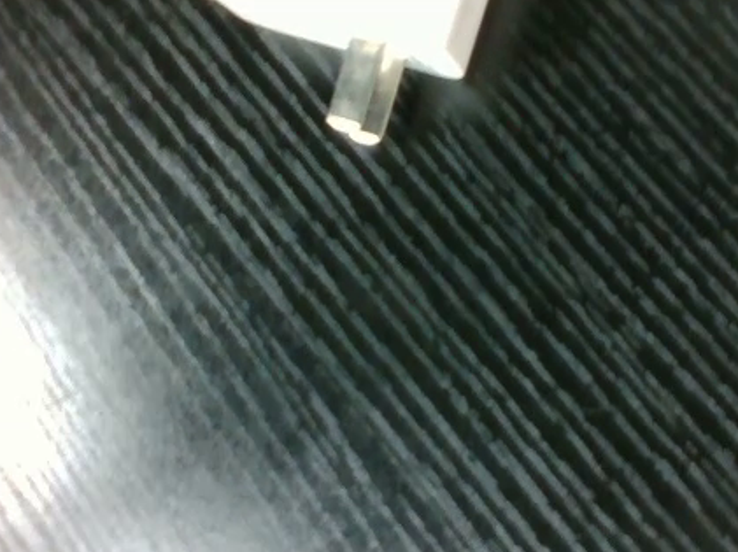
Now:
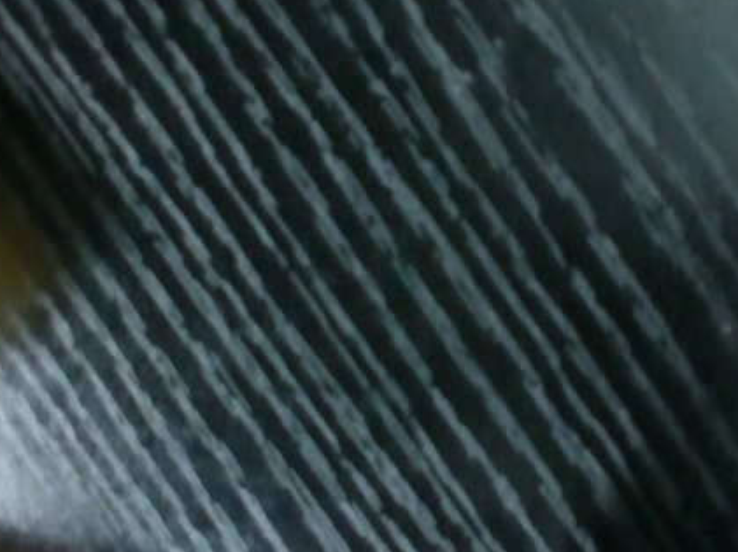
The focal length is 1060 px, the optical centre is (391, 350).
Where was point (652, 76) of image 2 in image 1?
out of view
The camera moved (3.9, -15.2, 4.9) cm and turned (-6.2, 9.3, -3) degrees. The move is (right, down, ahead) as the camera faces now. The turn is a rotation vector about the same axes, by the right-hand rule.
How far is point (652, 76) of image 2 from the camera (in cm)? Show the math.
In image 1: out of view, so can't triangulate
Depth by eye ≈ 11.9 cm
